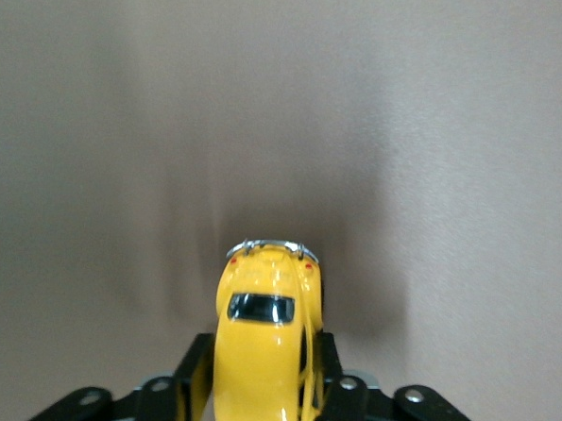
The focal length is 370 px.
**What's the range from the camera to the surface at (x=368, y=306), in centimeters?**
16.5 centimeters

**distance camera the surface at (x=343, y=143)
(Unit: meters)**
0.161 meters

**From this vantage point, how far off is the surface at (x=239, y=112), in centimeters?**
16.7 centimeters

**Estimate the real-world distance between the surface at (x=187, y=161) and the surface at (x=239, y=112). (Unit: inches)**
1.3 inches

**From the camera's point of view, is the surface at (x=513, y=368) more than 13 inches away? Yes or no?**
no

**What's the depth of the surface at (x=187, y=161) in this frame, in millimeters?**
173 millimeters

